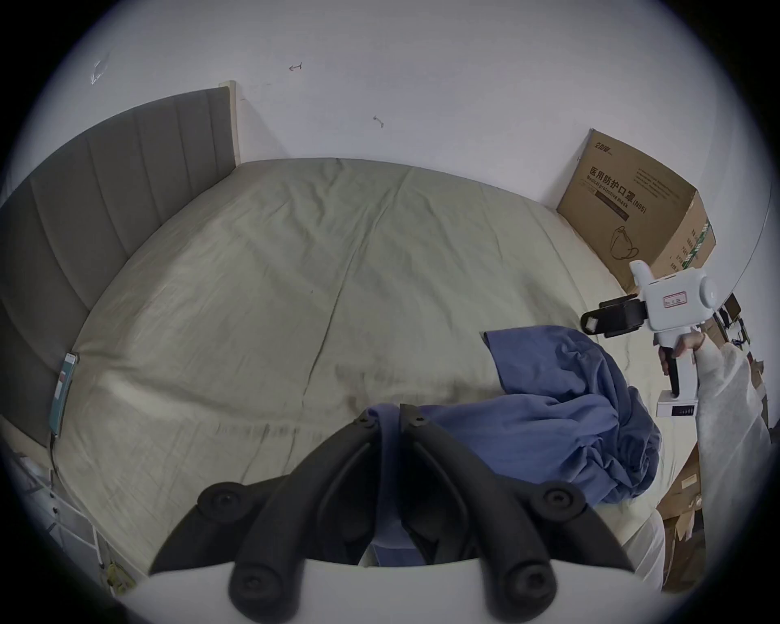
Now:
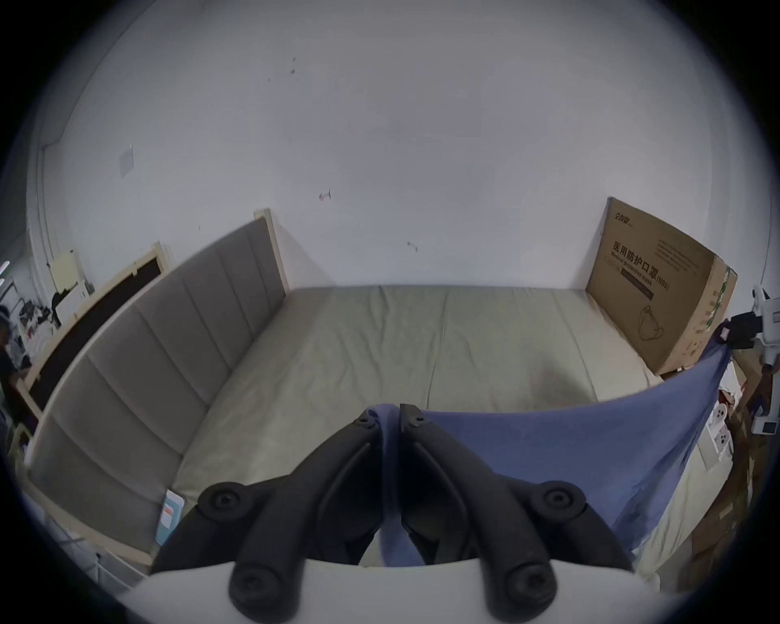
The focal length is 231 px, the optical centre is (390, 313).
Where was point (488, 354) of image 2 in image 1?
[450, 212]
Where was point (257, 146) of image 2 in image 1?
[238, 27]
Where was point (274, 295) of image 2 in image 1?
[223, 165]
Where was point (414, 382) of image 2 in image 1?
[362, 218]
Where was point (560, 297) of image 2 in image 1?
[530, 203]
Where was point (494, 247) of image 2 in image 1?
[465, 137]
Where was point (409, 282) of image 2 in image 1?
[370, 160]
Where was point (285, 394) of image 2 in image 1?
[210, 231]
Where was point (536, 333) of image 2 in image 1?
[503, 214]
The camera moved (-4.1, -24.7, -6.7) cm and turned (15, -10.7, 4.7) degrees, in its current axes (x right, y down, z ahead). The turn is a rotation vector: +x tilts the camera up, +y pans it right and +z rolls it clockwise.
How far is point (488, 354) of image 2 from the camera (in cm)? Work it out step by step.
Match in image 1: (450, 212)
Lens distortion: too large to triangulate
Depth ≈ 62.4 cm
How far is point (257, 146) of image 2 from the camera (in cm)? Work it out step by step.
Match in image 1: (238, 27)
Lens distortion: too large to triangulate
Depth ≈ 65.7 cm
